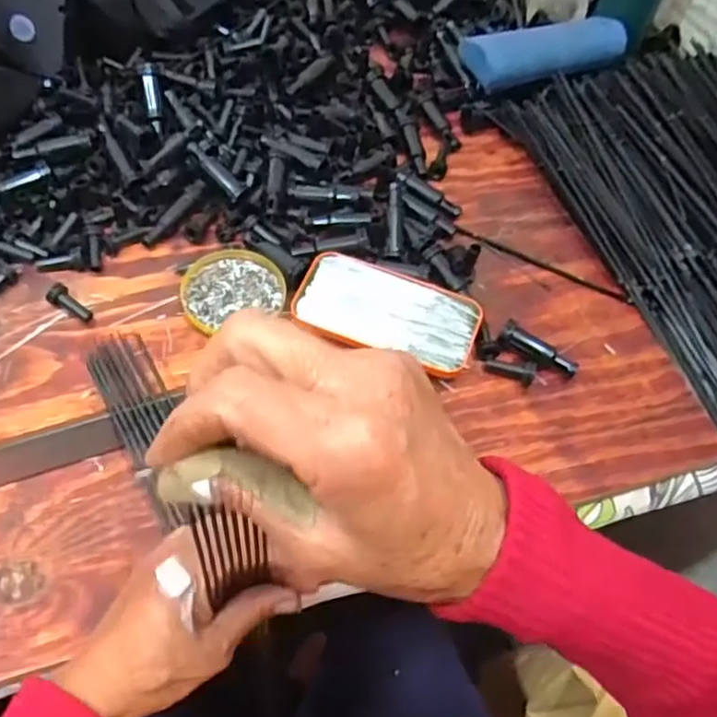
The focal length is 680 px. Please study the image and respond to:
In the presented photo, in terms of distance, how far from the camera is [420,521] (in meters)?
0.22

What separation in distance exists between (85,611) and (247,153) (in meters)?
0.42

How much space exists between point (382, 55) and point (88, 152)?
34.1cm

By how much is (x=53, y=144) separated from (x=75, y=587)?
1.233ft

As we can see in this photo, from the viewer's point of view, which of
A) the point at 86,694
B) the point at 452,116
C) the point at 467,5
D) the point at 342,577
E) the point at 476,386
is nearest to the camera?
the point at 342,577

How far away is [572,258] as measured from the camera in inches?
25.18

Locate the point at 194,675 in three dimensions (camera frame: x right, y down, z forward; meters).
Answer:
(-0.086, 0.166, 0.344)

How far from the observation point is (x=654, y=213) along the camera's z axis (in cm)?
65.0

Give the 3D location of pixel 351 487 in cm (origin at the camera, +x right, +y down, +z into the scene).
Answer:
(-0.2, 3.9, 20.8)

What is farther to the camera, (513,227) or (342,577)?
(513,227)

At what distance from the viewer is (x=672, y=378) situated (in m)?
0.58

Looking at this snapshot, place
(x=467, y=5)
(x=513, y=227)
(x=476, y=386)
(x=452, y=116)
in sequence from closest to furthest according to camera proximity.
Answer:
1. (x=476, y=386)
2. (x=513, y=227)
3. (x=452, y=116)
4. (x=467, y=5)

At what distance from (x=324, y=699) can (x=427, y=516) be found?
59.6cm

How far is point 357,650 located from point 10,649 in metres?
0.37

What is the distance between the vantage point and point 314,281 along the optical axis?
572 mm

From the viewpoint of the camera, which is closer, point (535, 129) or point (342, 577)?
point (342, 577)

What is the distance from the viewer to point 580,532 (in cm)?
26.7

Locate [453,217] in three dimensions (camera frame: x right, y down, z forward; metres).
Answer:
(0.087, -0.130, 0.646)

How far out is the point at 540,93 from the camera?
717 millimetres

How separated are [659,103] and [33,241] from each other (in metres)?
0.59

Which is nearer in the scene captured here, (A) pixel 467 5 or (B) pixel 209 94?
(B) pixel 209 94

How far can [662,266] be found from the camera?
0.62 meters

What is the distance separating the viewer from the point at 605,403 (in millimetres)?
551
